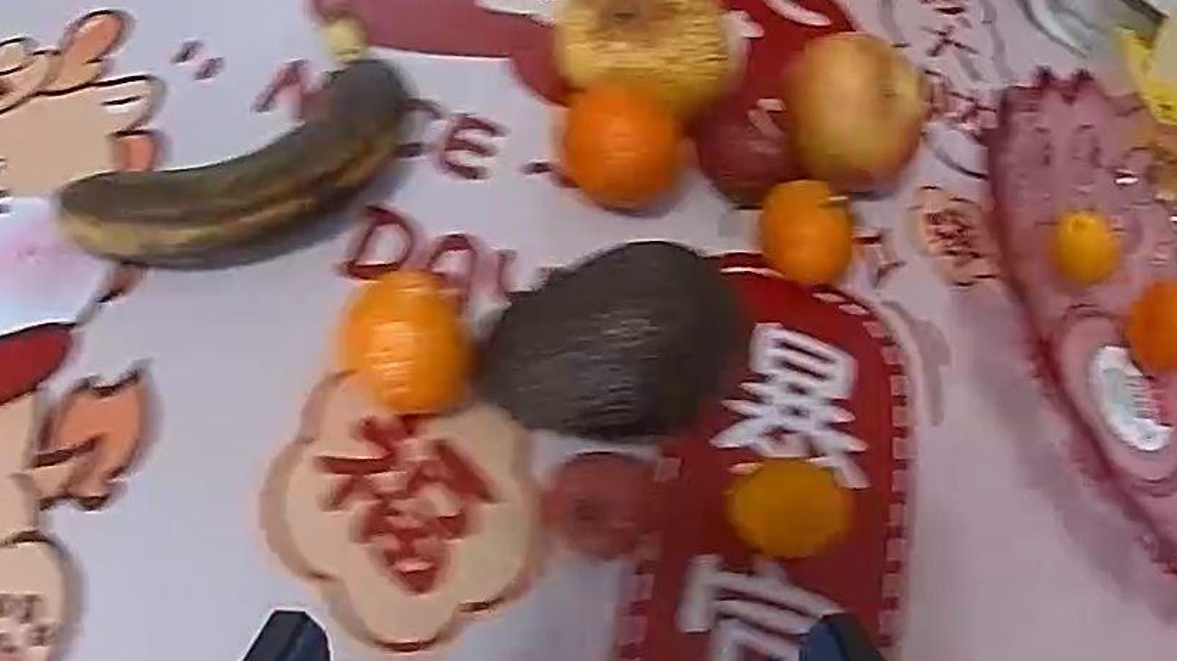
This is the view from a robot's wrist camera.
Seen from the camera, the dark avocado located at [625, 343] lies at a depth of 24.4 centimetres.
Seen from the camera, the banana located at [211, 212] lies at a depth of 25.2 centimetres.
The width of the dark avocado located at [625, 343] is 7.5 centimetres.
